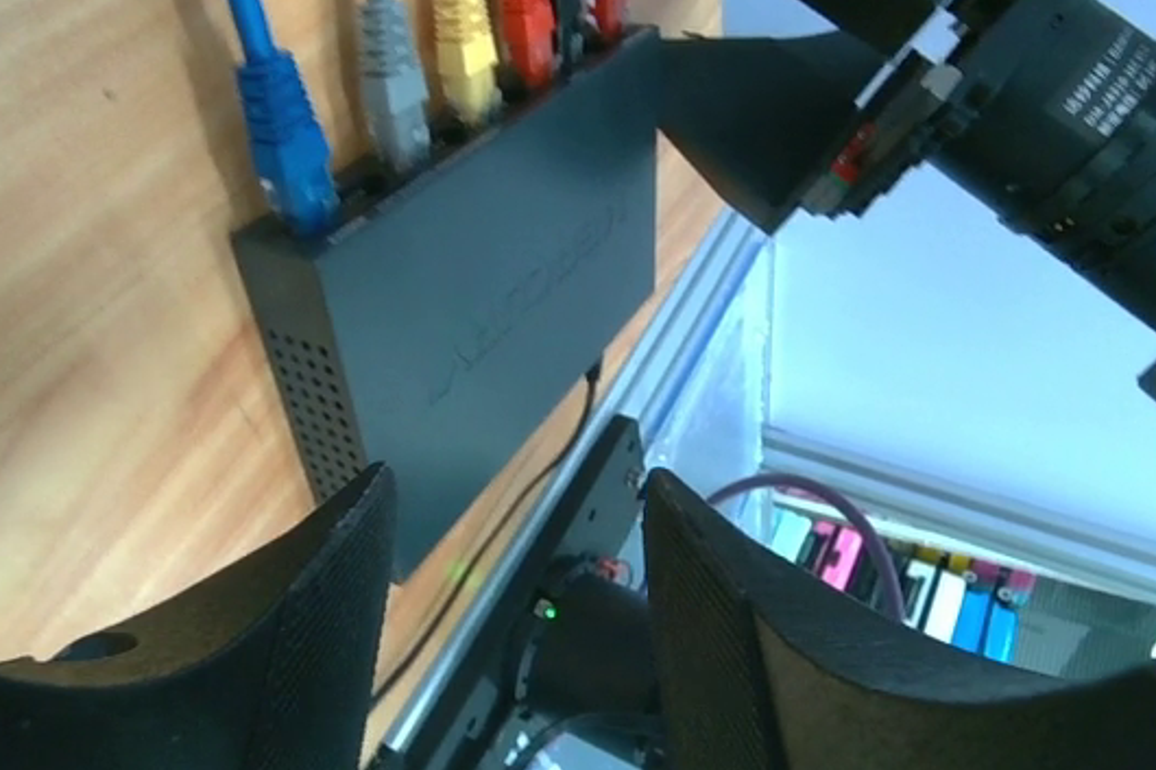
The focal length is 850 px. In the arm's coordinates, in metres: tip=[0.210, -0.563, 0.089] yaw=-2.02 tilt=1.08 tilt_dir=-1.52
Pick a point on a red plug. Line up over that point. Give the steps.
Red plug: pixel (524, 5)
Going straight down, the gripper lands at: (218, 387)
Error right in the image ≈ 0.095 m
Error up in the image ≈ 0.076 m
Image right, in the arm's axes = (cos(yaw), sin(yaw)) = (cos(-2.02), sin(-2.02)) = (-0.434, -0.901)
Image up, in the arm's axes = (-sin(yaw), cos(yaw)) = (0.901, -0.434)
Move = error right × image right + error up × image up = 0.095 × (-0.434, -0.901) + 0.076 × (0.901, -0.434) = (0.027, -0.119) m
Goal = tip + move = (0.210, -0.563) + (0.027, -0.119) = (0.237, -0.682) m
Distance to move = √(0.027² + (-0.119)²) = 0.122 m
Lined up before the move (within 0.02 m)? 0.122 ≥ 0.02, so no
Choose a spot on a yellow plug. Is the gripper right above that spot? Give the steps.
Yellow plug: pixel (467, 53)
Going straight down, the gripper lands at: (218, 387)
Error right in the image ≈ 0.073 m
Error up in the image ≈ 0.065 m
Image right, in the arm's axes = (cos(yaw), sin(yaw)) = (cos(-2.02), sin(-2.02)) = (-0.434, -0.901)
Image up, in the arm's axes = (-sin(yaw), cos(yaw)) = (0.901, -0.434)
Move = error right × image right + error up × image up = 0.073 × (-0.434, -0.901) + 0.065 × (0.901, -0.434) = (0.027, -0.094) m
Goal = tip + move = (0.210, -0.563) + (0.027, -0.094) = (0.237, -0.657) m
Distance to move = √(0.027² + (-0.094)²) = 0.098 m
Lined up (within 0.02 m)? 0.098 ≥ 0.02, so no
